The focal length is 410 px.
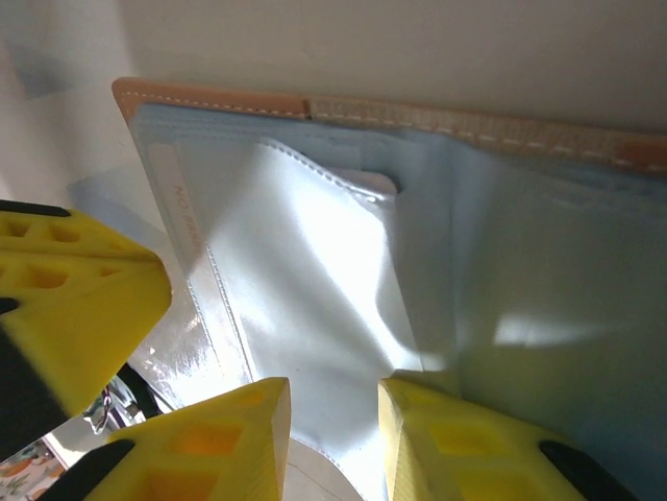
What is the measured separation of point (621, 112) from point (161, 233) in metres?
0.13

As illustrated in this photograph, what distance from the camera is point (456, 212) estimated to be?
6.0cm

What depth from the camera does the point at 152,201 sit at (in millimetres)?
128

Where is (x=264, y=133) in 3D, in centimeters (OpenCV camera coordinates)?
(-1.3, -2.2, 7.6)

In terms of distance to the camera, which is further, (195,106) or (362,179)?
(195,106)

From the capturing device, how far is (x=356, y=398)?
4.12 inches

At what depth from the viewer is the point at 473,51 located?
0.05 metres

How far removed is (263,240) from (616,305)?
6.8 cm

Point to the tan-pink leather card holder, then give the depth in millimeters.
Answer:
[208, 104], 84 millimeters

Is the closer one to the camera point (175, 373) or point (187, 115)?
point (187, 115)

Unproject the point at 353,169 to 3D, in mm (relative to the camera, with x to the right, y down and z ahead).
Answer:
(4, -13, 67)

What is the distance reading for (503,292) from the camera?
0.208ft

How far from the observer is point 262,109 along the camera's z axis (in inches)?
2.93

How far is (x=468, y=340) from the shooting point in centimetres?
7.3

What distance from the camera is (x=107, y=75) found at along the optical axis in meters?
0.11

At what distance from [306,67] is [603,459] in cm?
8.1

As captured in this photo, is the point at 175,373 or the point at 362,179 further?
the point at 175,373

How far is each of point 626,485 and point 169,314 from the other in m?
0.16
